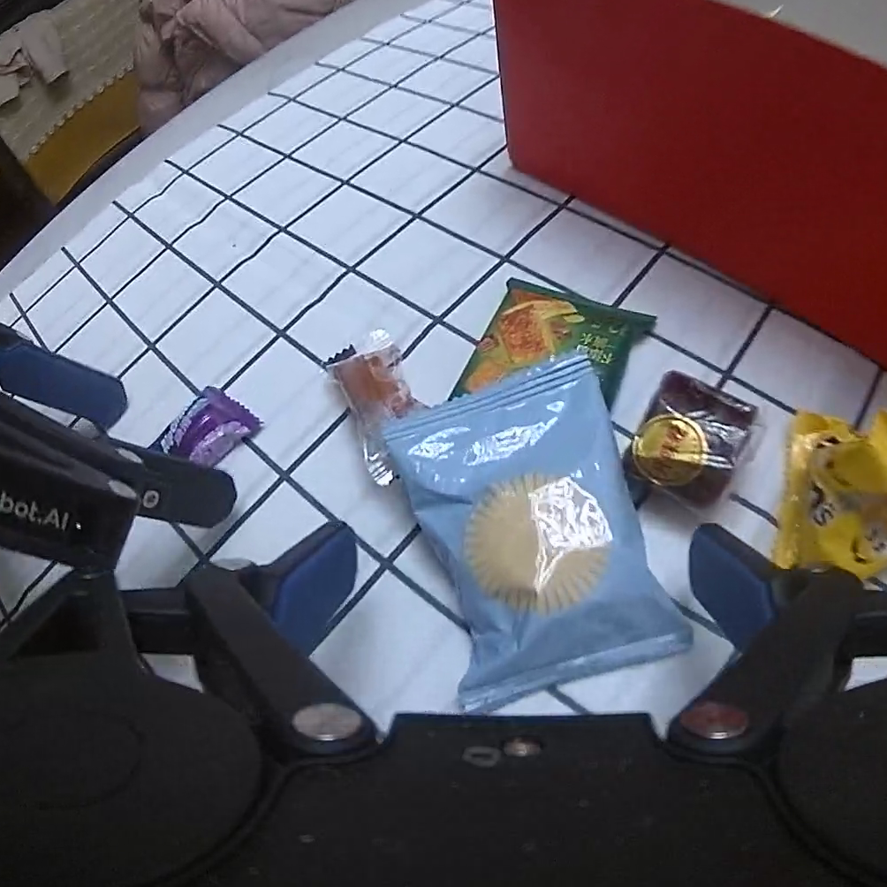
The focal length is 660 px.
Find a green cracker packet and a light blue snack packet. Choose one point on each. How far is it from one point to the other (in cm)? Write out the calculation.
Green cracker packet: pixel (535, 325), depth ≈ 21.3 cm
Light blue snack packet: pixel (511, 473), depth ≈ 16.6 cm
Difference in the image plane ≈ 4.2 cm
Depth difference = 21.3 − 16.6 = 4.7 cm
Straight-line distance = √(difference in the image plane² + depth difference²) = √(4.2² + 4.7²) = 6.3 cm
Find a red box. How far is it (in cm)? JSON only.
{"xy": [830, 150], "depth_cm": 16.3}
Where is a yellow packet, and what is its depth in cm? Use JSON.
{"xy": [874, 496], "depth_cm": 15.0}
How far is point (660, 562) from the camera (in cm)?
17.7
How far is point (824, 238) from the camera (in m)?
0.189
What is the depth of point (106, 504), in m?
0.109
